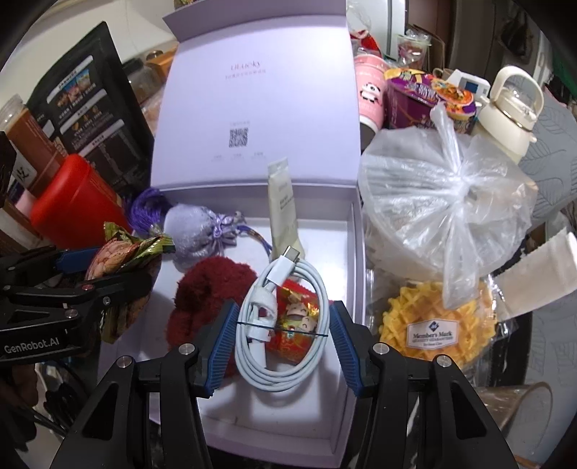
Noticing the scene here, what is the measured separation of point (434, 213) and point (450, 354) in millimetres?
106

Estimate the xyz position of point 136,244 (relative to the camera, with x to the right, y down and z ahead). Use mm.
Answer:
(-89, -1, 112)

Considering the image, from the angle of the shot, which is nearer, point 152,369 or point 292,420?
point 152,369

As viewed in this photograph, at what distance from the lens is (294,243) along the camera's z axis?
0.19m

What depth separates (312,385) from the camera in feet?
0.53

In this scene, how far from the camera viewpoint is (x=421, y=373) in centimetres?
6.1

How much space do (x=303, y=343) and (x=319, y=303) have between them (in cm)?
5.2

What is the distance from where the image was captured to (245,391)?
0.17 metres

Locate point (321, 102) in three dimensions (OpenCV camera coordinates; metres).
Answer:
(0.034, -0.131, 0.170)

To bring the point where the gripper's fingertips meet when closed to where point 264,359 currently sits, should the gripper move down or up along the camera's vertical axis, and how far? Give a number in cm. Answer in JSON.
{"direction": "down", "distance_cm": 2.4}

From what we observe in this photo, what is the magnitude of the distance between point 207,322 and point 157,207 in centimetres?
14.4

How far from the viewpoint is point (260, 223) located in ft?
0.78

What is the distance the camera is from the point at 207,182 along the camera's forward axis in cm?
20.2

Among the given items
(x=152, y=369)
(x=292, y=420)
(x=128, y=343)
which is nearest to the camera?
(x=152, y=369)

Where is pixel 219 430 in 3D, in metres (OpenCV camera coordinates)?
(-0.061, 0.174, 0.149)

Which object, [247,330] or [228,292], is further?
[228,292]

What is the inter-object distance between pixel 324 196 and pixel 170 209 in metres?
0.16

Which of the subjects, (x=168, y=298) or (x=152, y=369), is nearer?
(x=152, y=369)

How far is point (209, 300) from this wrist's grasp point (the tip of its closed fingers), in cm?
6.7

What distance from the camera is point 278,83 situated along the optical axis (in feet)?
0.57

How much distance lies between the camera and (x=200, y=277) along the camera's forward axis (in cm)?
16.9

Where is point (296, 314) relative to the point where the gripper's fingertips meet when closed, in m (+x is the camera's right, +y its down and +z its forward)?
(0.008, 0.014, 0.031)

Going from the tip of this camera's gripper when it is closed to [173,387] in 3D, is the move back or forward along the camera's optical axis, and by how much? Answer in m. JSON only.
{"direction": "back", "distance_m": 0.077}

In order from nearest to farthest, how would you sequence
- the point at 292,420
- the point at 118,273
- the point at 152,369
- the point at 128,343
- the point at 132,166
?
1. the point at 152,369
2. the point at 118,273
3. the point at 292,420
4. the point at 128,343
5. the point at 132,166

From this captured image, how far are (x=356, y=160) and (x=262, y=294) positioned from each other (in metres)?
0.14

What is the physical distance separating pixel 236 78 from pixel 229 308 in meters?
0.22

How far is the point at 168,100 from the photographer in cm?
19.7
